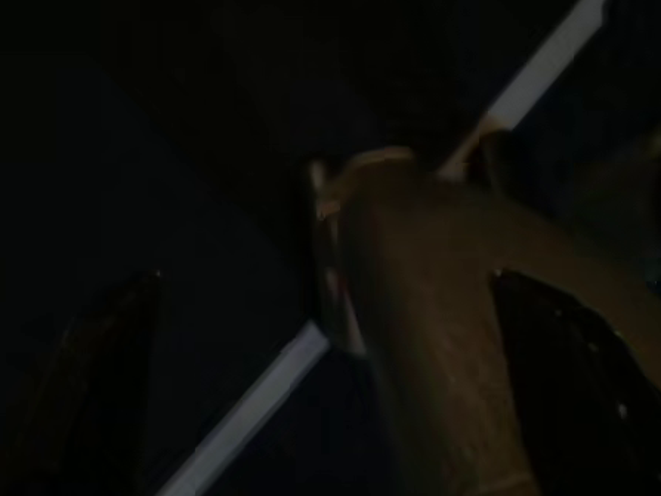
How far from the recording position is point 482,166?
24.87 inches

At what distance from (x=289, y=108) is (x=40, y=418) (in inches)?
21.60

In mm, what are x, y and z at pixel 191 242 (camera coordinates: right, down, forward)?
(-141, -6, 595)

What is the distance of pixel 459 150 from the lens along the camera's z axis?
63.9cm

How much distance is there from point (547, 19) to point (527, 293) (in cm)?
61.9

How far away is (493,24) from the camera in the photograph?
619mm

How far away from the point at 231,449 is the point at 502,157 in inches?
16.63

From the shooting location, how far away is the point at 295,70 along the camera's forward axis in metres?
0.588

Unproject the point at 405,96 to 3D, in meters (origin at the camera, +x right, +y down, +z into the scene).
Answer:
(0.077, -0.155, 0.612)

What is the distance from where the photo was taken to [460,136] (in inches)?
25.05

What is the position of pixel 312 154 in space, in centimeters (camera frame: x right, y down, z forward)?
(-1.8, -9.5, 60.4)

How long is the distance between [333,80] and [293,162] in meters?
0.091

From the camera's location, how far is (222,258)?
0.608 metres

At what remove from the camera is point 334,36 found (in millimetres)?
589

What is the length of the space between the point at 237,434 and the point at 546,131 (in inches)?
18.50

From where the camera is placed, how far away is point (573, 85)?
65.4 centimetres

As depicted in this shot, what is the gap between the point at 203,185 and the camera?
1.926ft

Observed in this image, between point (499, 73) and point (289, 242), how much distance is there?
0.284 meters
